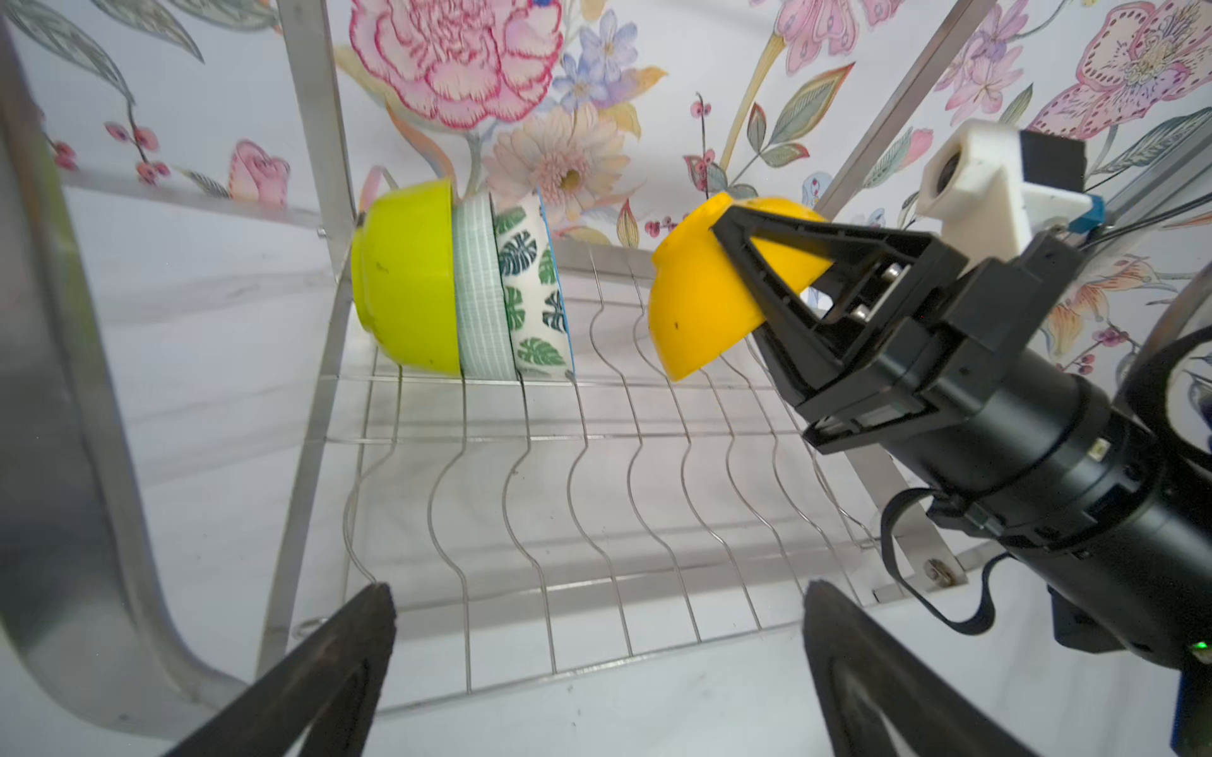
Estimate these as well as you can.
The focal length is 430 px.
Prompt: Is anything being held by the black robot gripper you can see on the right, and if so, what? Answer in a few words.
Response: An orange-yellow bowl

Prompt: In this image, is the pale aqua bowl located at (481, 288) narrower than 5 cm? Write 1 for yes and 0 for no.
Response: 1

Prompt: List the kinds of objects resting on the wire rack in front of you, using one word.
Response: Bowls

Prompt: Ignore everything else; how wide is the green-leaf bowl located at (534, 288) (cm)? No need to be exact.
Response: 3 cm

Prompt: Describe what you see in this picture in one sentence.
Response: A black robot arm holds an orange-yellow bowl over a metal wire dish rack where three other bowls stand on their sides, with a colourful floral-patterned backdrop behind.

